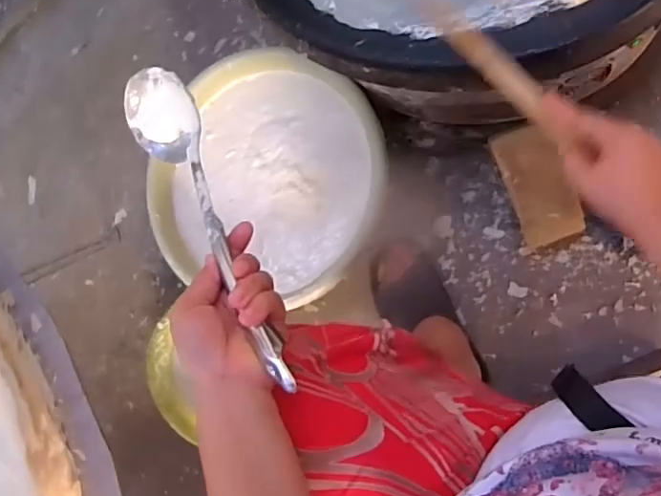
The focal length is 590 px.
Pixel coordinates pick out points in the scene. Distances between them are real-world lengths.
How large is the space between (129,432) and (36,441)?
0.41 meters

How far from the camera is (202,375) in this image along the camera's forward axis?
373 millimetres

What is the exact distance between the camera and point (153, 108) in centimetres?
54.4

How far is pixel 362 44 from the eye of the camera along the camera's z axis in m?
0.55

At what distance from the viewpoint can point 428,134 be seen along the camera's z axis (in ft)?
2.49

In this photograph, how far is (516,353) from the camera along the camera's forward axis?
2.501ft

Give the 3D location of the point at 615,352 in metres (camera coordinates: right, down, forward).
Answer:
(0.375, 0.153, 0.719)

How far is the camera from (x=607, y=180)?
410 mm

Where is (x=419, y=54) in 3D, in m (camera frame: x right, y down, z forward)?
(0.081, -0.182, 0.528)

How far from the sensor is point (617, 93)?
727mm

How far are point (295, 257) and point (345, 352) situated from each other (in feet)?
1.08

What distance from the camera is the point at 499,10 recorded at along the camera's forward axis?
491 millimetres

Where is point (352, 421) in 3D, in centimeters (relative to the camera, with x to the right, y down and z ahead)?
(1.3, 12.8, 42.2)

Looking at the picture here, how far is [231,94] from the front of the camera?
2.582ft
